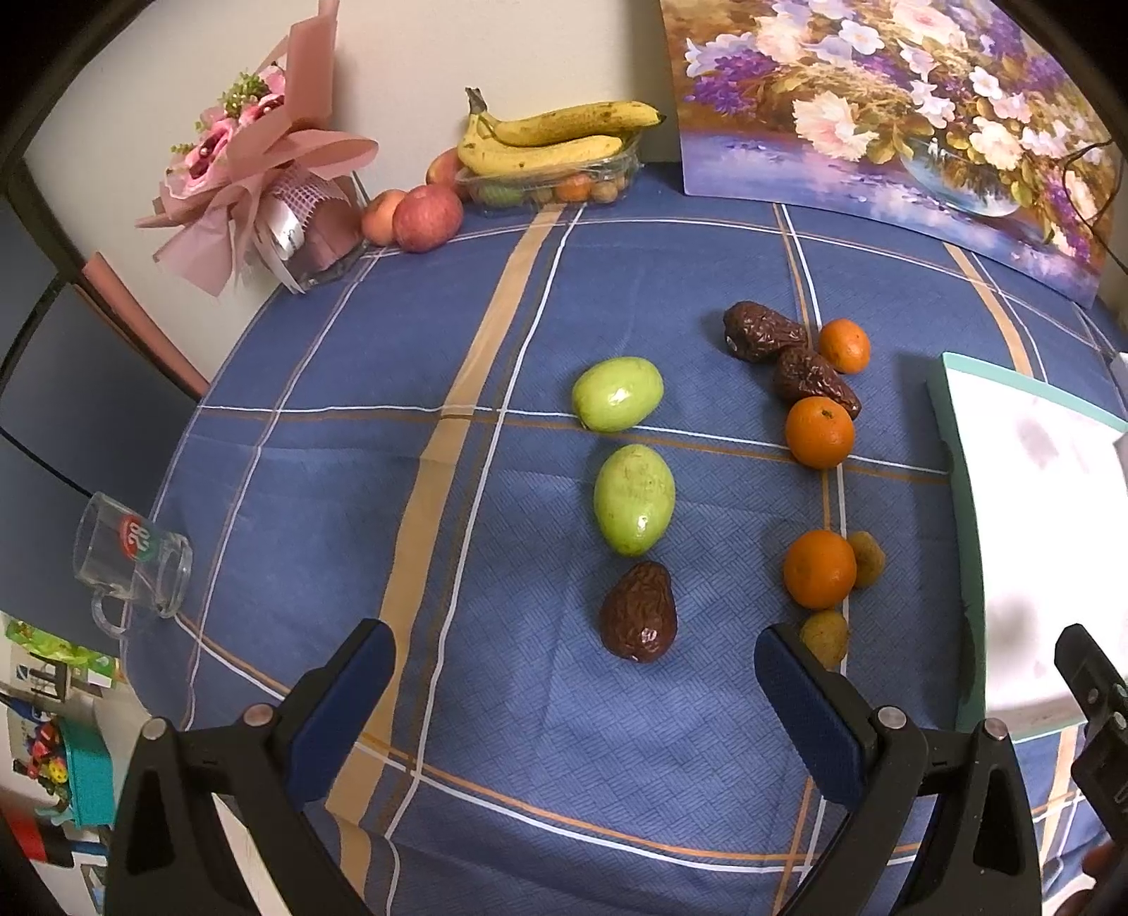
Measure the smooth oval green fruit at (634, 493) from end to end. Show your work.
Actual size ≈ 5.0 cm
Opposite edges: (634, 444), (634, 555)
Apparent size = 555 - 444 = 111 px
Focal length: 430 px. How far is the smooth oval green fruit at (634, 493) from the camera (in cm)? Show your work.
Depth = focal length · actual size / apparent size = 430 · 5.0 / 111 = 19.4 cm
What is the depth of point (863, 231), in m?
0.279
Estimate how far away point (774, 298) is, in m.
0.257
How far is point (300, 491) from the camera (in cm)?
27.0
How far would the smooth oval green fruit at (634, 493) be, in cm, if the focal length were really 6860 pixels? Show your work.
Depth = focal length · actual size / apparent size = 6860 · 5.0 / 111 = 309.0 cm
